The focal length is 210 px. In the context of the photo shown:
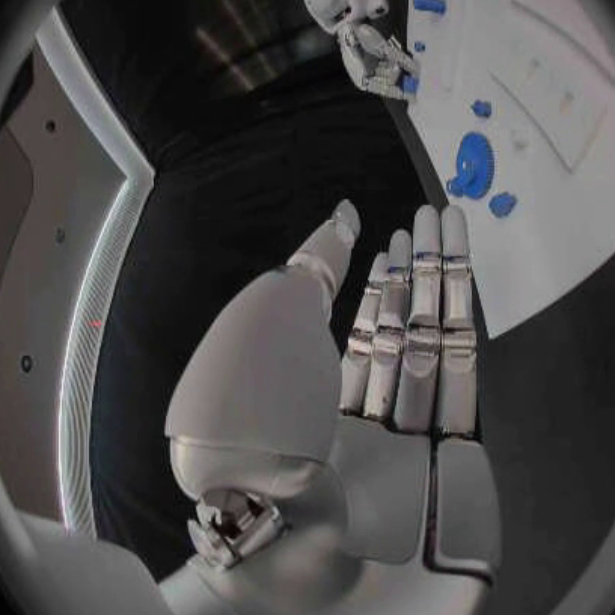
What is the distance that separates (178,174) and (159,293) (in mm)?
843

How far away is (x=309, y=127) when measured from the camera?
1.05 meters

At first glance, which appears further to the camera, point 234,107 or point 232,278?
point 234,107

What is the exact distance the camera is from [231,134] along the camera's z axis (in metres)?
1.23

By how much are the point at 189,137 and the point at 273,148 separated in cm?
80.9

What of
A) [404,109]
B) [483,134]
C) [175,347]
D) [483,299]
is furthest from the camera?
[175,347]

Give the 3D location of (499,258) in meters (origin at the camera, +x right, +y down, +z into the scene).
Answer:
(0.192, -0.038, 0.145)

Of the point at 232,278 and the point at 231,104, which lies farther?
the point at 231,104

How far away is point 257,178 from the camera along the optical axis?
982mm

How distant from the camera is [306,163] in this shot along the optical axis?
0.94 m

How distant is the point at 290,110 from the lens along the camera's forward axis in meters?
1.19

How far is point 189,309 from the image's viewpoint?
2.665ft

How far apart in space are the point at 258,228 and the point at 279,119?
2.623ft

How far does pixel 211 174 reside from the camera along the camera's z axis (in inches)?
43.63

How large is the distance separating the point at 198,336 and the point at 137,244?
35.31 inches

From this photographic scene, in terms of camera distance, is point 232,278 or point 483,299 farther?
point 232,278

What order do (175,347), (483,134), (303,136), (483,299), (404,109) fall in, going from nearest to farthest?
(483,134) → (483,299) → (404,109) → (175,347) → (303,136)

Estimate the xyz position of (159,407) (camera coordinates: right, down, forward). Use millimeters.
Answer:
(-632, 343, 700)

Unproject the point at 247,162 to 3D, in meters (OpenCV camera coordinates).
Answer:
(-0.360, -0.682, 1.057)

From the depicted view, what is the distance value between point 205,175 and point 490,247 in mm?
1437

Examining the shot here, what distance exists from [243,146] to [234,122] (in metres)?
0.32

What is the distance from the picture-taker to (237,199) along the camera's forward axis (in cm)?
96.0

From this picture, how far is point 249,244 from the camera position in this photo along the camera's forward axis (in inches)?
33.18
